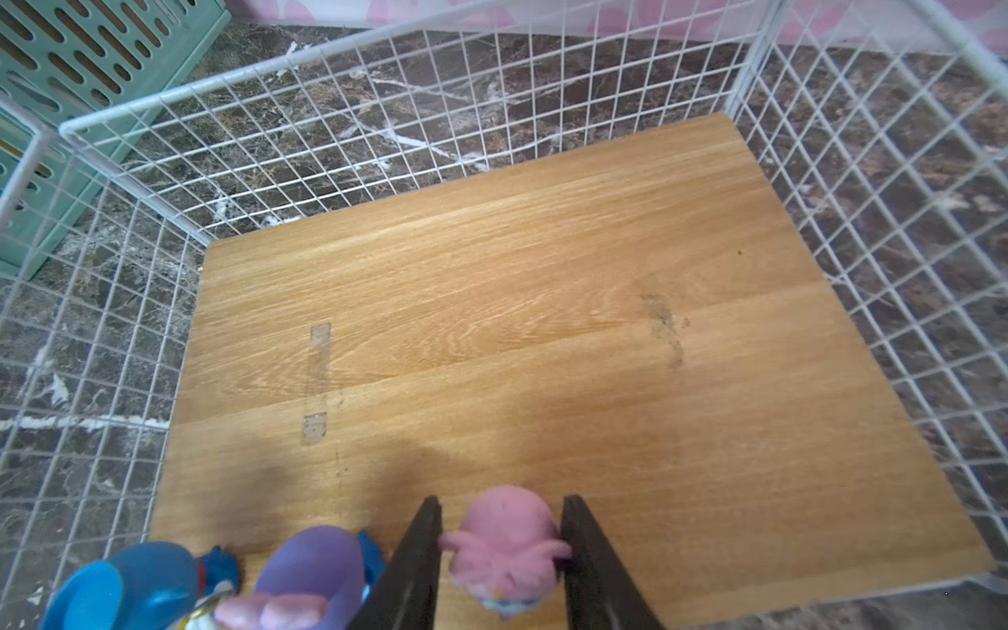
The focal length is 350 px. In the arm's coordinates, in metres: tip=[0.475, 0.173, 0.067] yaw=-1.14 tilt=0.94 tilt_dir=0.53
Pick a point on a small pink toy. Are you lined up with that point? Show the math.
Small pink toy: pixel (507, 546)
Where the gripper would land if it went straight down: (502, 517)
Offset right in the picture ≈ 0.002 m
Offset up in the picture ≈ -0.005 m
Picture right, in the arm's axes = (cos(yaw), sin(yaw)) = (cos(-1.14), sin(-1.14)) = (0.418, -0.909)
Picture up, in the arm's axes = (-sin(yaw), cos(yaw)) = (0.909, 0.418)
Move = offset right × picture right + offset up × picture up = 0.002 × (0.418, -0.909) + (-0.005) × (0.909, 0.418) = (-0.004, -0.004) m
Goal = tip + move = (0.475, 0.173) + (-0.004, -0.004) = (0.471, 0.169) m
Distance to move = √((-0.004)² + (-0.004)²) = 0.006 m
Lined up (within 0.02 m)? 0.006 < 0.02, so yes
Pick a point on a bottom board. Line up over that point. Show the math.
Bottom board: pixel (491, 301)
Where the gripper would land if it went straight down: (502, 517)
Offset right in the picture ≈ -0.010 m
Offset up in the picture ≈ 0.081 m
Picture right, in the arm's axes = (cos(yaw), sin(yaw)) = (cos(-1.14), sin(-1.14)) = (0.418, -0.909)
Picture up, in the arm's axes = (-sin(yaw), cos(yaw)) = (0.909, 0.418)
Move = offset right × picture right + offset up × picture up = -0.010 × (0.418, -0.909) + 0.081 × (0.909, 0.418) = (0.069, 0.043) m
Goal = tip + move = (0.475, 0.173) + (0.069, 0.043) = (0.544, 0.216) m
Distance to move = √(0.069² + 0.043²) = 0.081 m
Lined up to begin with (within 0.02 m)? 0.081 ≥ 0.02, so no
